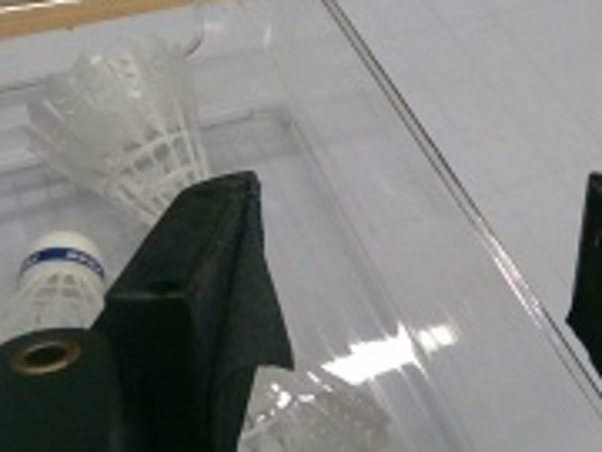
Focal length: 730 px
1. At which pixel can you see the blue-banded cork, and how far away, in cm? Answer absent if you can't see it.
<65, 252>, 23.4 cm
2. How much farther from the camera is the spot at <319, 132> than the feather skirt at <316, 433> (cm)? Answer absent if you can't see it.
8.3 cm
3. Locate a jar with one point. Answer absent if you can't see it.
absent
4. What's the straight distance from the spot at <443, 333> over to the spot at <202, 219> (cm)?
17.4 cm
